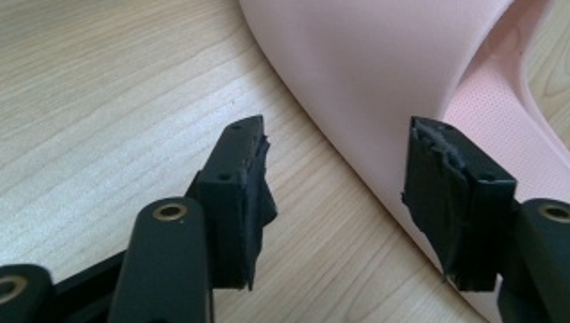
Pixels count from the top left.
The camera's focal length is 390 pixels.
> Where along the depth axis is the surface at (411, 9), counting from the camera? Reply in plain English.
Looks like 129 mm.
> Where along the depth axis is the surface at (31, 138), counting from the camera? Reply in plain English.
Looks like 140 mm.
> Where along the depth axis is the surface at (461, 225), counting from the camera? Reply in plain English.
Looks like 78 mm.
